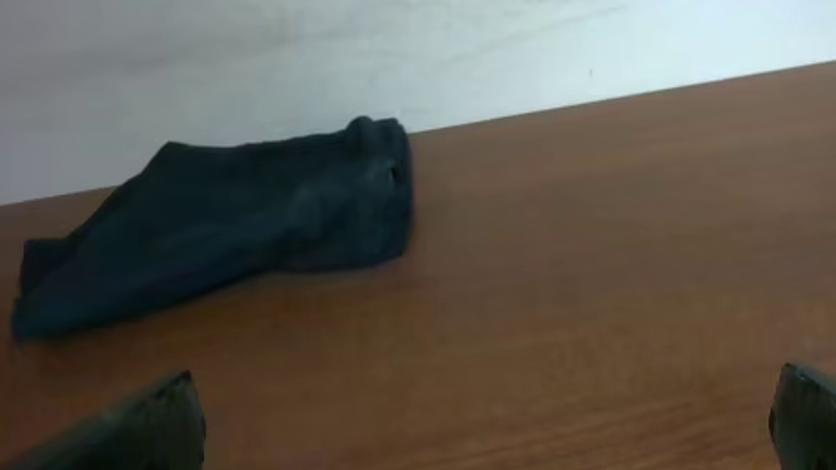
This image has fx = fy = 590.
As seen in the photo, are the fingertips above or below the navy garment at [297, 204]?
Below.
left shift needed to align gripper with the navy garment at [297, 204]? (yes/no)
Yes.
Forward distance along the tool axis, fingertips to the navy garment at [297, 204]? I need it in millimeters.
336 millimeters.
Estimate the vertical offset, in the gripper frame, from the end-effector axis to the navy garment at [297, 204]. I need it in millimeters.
Down by 140 millimeters.
